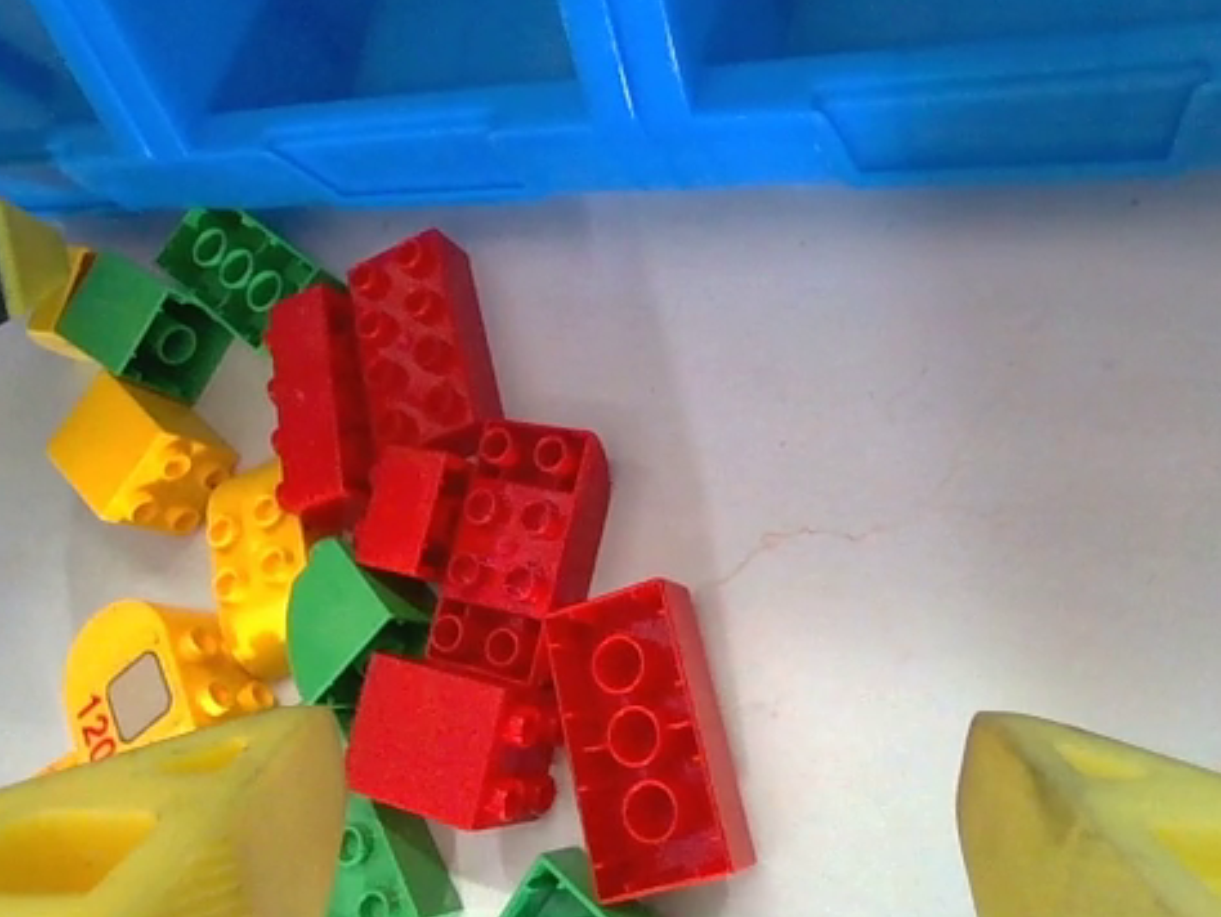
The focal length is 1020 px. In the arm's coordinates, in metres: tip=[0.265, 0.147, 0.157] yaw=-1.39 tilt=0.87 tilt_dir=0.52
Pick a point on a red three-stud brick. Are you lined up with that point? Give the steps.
Red three-stud brick: pixel (645, 735)
Going straight down, the gripper lands at: (891, 755)
Error right in the image ≈ -0.051 m
Error up in the image ≈ 0.004 m
Image right, in the arm's axes = (cos(yaw), sin(yaw)) = (cos(-1.39), sin(-1.39)) = (0.180, -0.984)
Image up, in the arm's axes = (-sin(yaw), cos(yaw)) = (0.984, 0.180)
Move = error right * image right + error up * image up = -0.051 * (0.180, -0.984) + 0.004 * (0.984, 0.180) = (-0.005, 0.051) m
New position = tip + move = (0.265, 0.147) + (-0.005, 0.051) = (0.260, 0.198) m
Length of the move = sqrt((-0.005)^2 + 0.051^2) = 0.051 m
Lined up (within 0.02 m)? 0.051 >= 0.02, so no
